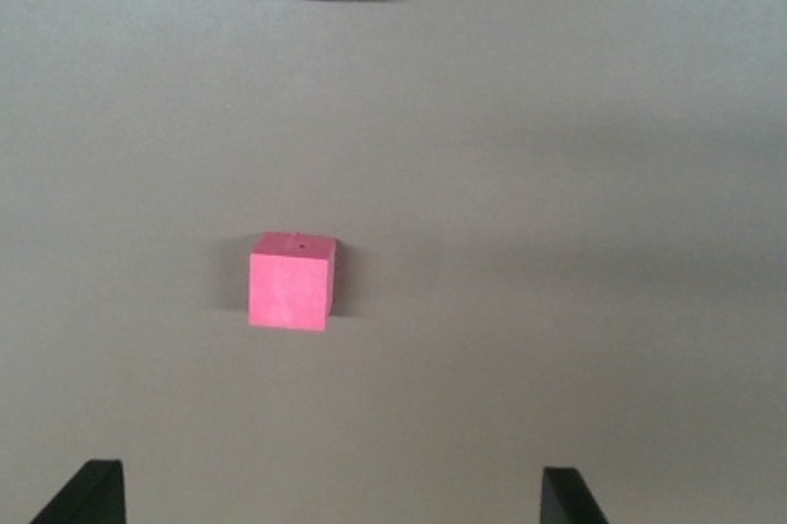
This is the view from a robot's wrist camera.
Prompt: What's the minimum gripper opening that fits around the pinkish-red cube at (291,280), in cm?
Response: 6.4

